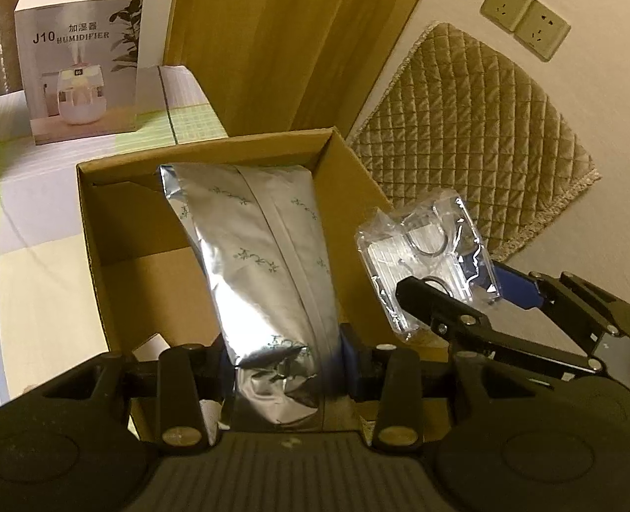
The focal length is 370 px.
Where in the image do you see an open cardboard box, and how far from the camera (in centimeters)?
[100,233], 25.9 centimeters

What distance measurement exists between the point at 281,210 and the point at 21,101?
488mm

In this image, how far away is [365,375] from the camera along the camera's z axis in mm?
99

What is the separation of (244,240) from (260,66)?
1.939 ft

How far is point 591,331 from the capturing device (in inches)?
5.96

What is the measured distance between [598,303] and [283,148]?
0.822ft

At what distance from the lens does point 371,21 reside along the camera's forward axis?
2.057 ft

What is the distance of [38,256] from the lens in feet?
0.905

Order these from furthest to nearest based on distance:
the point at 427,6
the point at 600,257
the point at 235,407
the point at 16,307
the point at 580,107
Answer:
the point at 427,6 > the point at 600,257 > the point at 580,107 > the point at 16,307 > the point at 235,407

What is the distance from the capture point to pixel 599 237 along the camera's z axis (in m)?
0.507

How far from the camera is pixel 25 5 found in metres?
0.201

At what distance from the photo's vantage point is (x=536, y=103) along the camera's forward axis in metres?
0.487

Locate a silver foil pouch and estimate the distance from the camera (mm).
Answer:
[258, 253], 113 mm

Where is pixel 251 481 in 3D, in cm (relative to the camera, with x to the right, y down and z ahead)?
(-0.9, 3.6, 5.1)

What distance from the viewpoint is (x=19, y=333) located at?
0.235 meters

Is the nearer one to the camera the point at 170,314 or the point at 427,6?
the point at 170,314

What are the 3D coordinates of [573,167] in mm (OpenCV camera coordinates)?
(404, -130, 460)

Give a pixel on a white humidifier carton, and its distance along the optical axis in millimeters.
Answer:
[80,65], 284 millimeters

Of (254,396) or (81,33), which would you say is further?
(81,33)

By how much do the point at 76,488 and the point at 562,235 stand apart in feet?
2.370
